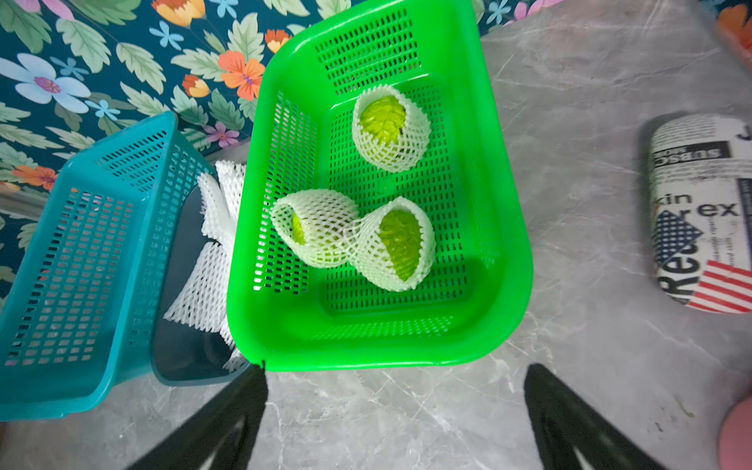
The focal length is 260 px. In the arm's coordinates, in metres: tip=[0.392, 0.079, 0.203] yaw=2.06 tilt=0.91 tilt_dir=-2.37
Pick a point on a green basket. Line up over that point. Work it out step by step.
Green basket: pixel (366, 357)
Spot straight below the gripper: (439, 365)
Gap right in the picture: about -0.054 m
Gap up in the picture: about 0.003 m
Picture right, in the arm's axes = (cos(yaw), sin(yaw)) = (cos(2.06), sin(2.06)) = (-0.470, 0.883)
Picture up, in the arm's axes = (-sin(yaw), cos(yaw)) = (-0.883, -0.470)
Move = gap right * picture right + gap up * picture up = -0.054 * (-0.470, 0.883) + 0.003 * (-0.883, -0.470) = (0.023, -0.049) m
New position = tip + move = (0.392, 0.079) + (0.023, -0.049) = (0.415, 0.030) m
Distance to move = sqrt(0.023^2 + (-0.049)^2) = 0.054 m
Lined up before the move (within 0.02 m)? 0.054 >= 0.02, so no
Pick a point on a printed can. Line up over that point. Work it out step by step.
Printed can: pixel (700, 212)
Spot straight below the gripper: (439, 365)
Gap right in the picture: about 0.204 m
Gap up in the picture: about 0.104 m
Picture right, in the arm's axes = (cos(yaw), sin(yaw)) = (cos(2.06), sin(2.06)) = (-0.470, 0.883)
Picture up, in the arm's axes = (-sin(yaw), cos(yaw)) = (-0.883, -0.470)
Move = gap right * picture right + gap up * picture up = 0.204 * (-0.470, 0.883) + 0.104 * (-0.883, -0.470) = (-0.188, 0.131) m
New position = tip + move = (0.392, 0.079) + (-0.188, 0.131) = (0.204, 0.210) m
Distance to move = sqrt((-0.188)^2 + 0.131^2) = 0.229 m
Lined up before the move (within 0.02 m)? 0.229 >= 0.02, so no
